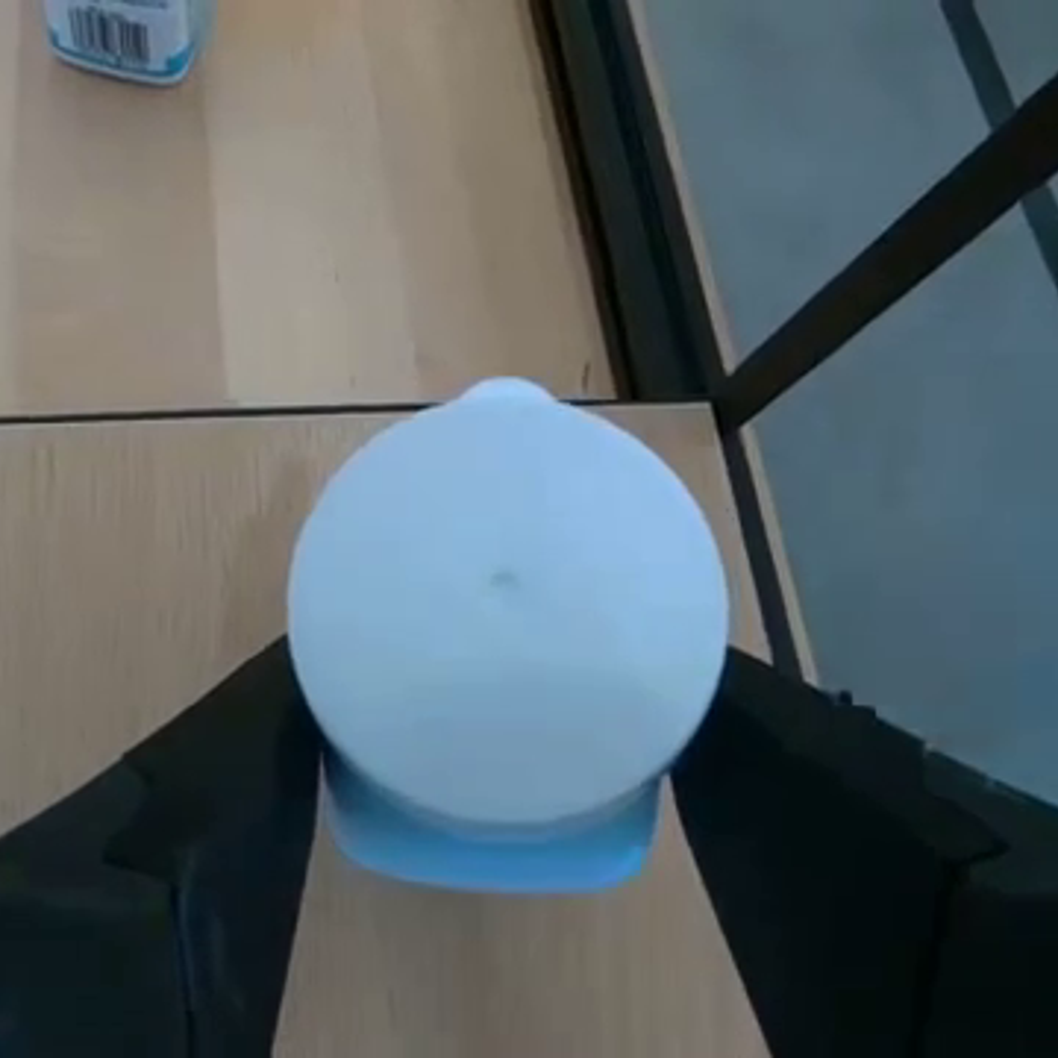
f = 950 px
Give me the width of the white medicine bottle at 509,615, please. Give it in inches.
~1.5 inches
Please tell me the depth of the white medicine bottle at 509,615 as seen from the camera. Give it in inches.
~3.2 inches
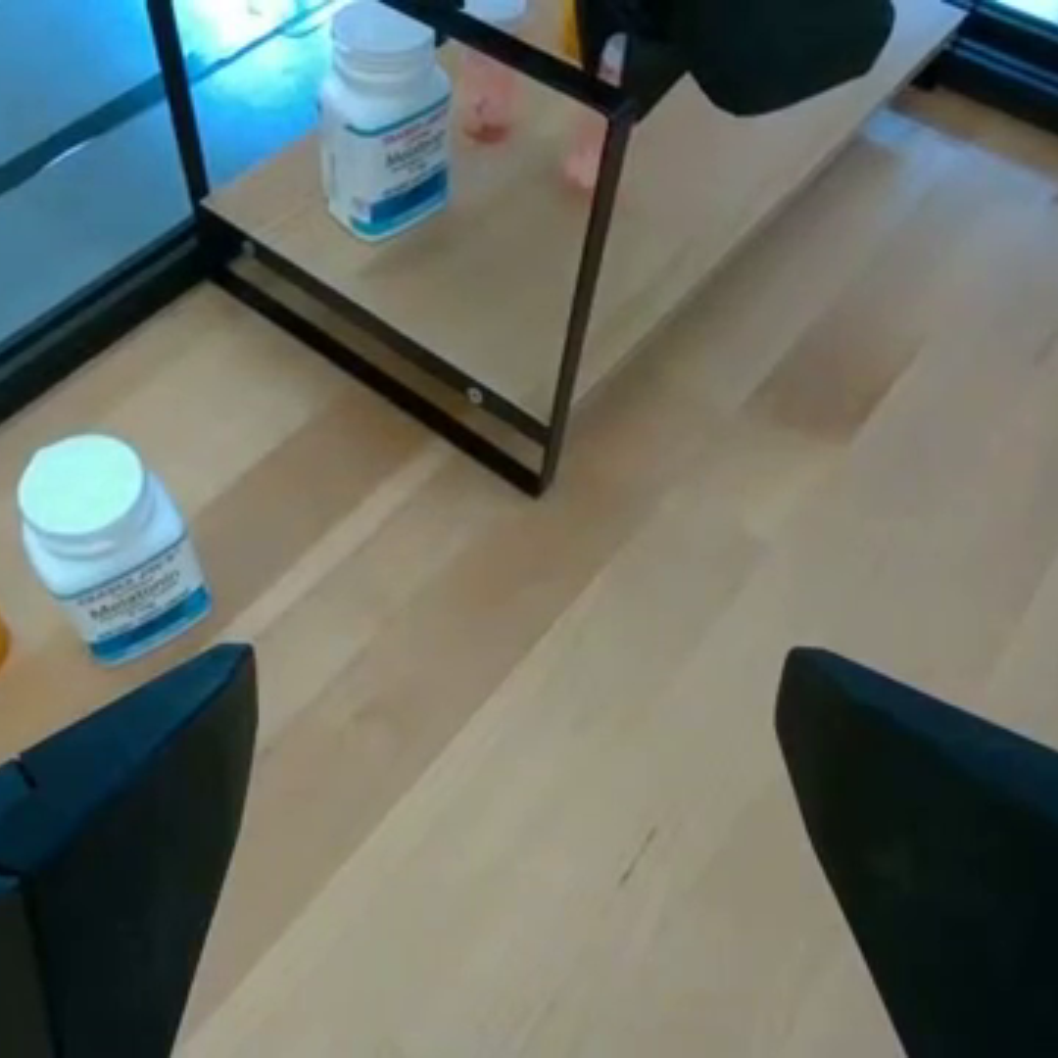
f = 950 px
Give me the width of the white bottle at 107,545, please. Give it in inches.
~2.0 inches
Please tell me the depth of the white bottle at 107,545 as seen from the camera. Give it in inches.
~11.7 inches
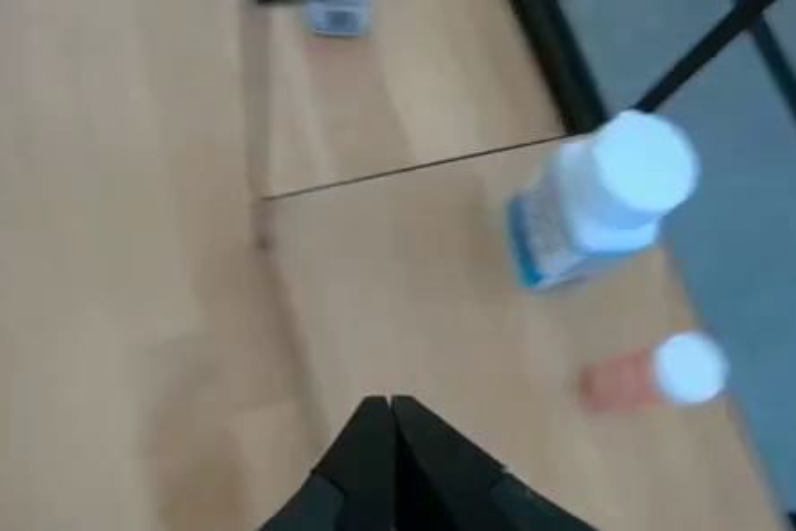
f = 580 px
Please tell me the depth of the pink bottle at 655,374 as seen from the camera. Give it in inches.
~8.6 inches
